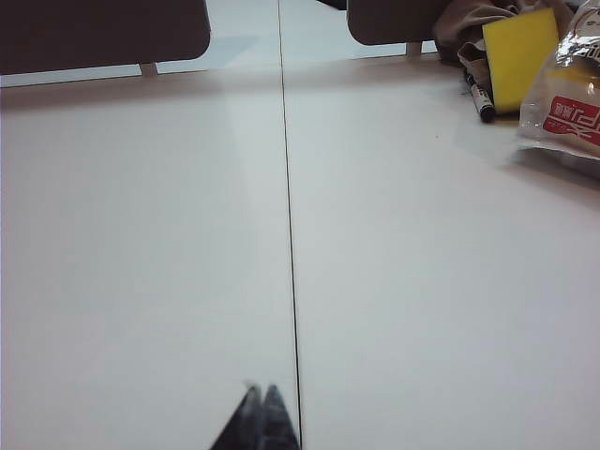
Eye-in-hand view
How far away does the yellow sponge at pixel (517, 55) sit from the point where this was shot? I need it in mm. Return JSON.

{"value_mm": 456}

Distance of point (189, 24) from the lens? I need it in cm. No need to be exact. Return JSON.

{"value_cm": 60}

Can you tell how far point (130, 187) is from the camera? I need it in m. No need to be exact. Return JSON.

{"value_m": 0.39}

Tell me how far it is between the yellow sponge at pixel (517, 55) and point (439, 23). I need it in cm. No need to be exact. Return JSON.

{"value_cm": 18}

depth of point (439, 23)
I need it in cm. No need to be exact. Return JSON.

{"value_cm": 60}

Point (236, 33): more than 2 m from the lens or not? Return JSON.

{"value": false}

